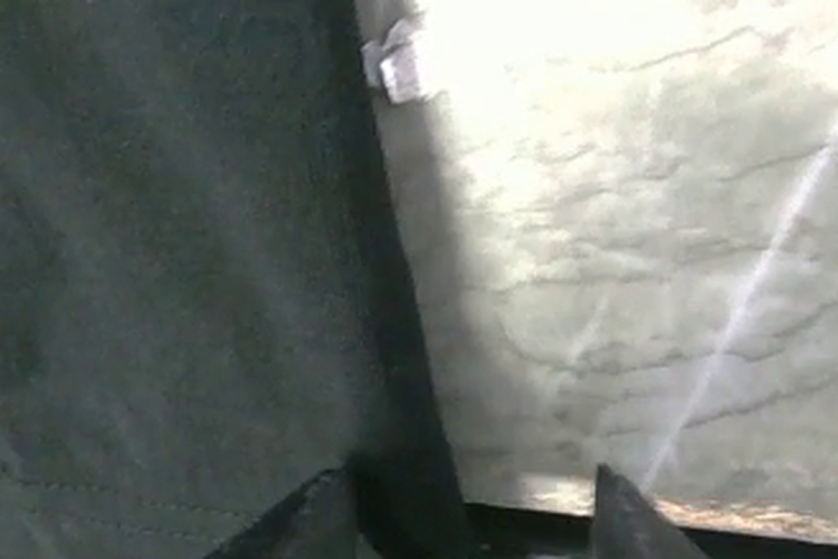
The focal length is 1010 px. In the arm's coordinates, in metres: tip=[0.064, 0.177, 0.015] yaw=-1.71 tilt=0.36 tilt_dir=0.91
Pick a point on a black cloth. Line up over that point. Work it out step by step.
Black cloth: pixel (39, 284)
Spot straight below the gripper: (487, 463)
Gap right in the picture ≈ -0.071 m
Gap up in the picture ≈ 0.021 m
Picture right, in the arm's axes = (cos(yaw), sin(yaw)) = (cos(-1.71), sin(-1.71)) = (-0.139, -0.990)
Picture up, in the arm's axes = (-sin(yaw), cos(yaw)) = (0.990, -0.139)
Move = gap right · picture right + gap up · picture up = -0.071 · (-0.139, -0.990) + 0.021 · (0.990, -0.139) = (0.031, 0.067) m
Target = tip + move = (0.064, 0.177) + (0.031, 0.067) = (0.095, 0.244) m
Length of the move = √(0.031² + 0.067²) = 0.074 m
Already lined up (within 0.02 m)? 0.074 ≥ 0.02, so no
